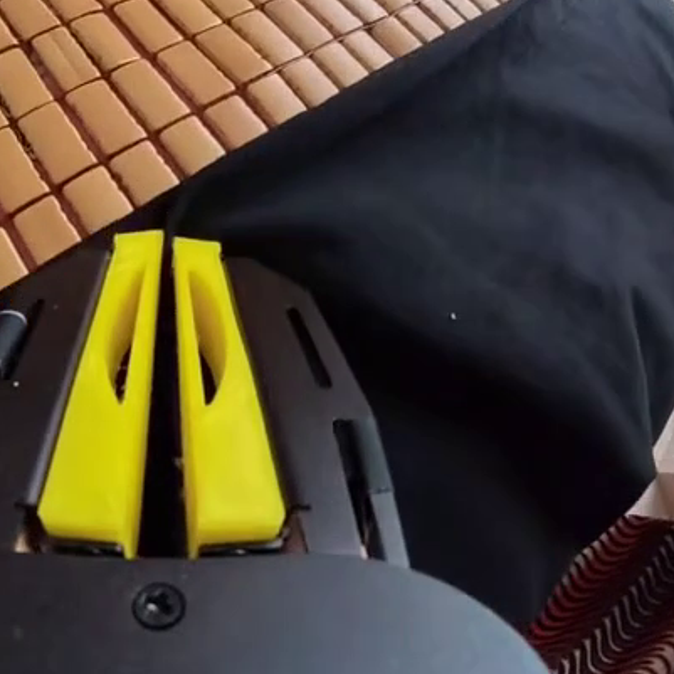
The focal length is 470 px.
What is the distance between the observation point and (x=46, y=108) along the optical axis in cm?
17.6

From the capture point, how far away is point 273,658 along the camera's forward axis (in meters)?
0.05

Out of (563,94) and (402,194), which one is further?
(563,94)

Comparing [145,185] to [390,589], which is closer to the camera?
[390,589]

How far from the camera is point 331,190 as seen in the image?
0.20 metres

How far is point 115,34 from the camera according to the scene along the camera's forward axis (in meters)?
0.20

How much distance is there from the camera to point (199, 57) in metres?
0.21

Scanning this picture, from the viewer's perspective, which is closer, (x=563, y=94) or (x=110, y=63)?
(x=110, y=63)

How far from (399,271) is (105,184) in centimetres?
13.6

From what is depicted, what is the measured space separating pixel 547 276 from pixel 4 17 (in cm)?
32.7

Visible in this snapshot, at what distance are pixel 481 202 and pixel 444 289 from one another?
0.195ft

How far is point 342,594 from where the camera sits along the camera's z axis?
58 millimetres

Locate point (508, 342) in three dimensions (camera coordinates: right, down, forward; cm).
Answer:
(7.9, 0.4, 21.9)

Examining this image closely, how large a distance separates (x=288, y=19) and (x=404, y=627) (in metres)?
0.29

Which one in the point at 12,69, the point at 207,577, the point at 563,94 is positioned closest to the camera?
the point at 207,577

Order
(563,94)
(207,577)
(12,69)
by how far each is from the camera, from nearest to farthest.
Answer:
(207,577), (12,69), (563,94)

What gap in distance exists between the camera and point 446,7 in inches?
11.37

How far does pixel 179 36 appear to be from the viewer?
21.0 cm

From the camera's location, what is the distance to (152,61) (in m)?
0.20

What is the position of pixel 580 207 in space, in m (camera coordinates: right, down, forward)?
(0.153, -0.069, 0.273)

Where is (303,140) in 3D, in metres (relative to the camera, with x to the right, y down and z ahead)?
(-0.012, -0.086, 0.200)

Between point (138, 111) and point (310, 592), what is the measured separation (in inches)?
8.50

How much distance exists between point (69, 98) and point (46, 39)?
0.04 metres
